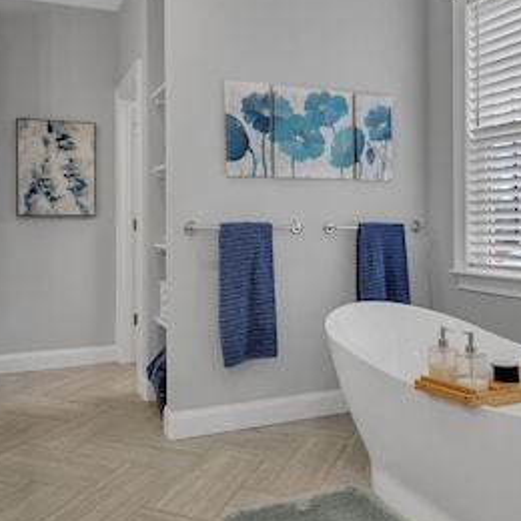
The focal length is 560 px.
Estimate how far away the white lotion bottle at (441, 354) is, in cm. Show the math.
Edges: (444, 326), (442, 381)
Physical size ≈ 16.4 cm
Size in pixels = √((444 − 442)² + (381 − 326)²) = 55 px
Depth = focal length × physical size ÷ size in pixels = 560 × 16.4 ÷ 55 = 167.0 cm
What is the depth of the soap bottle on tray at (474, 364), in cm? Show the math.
Edges: (473, 331), (473, 390)
Physical size ≈ 17.4 cm
Size in pixels = 390 − 331 = 59 px
Depth = focal length × physical size ÷ size in pixels = 560 × 17.4 ÷ 59 = 165.2 cm
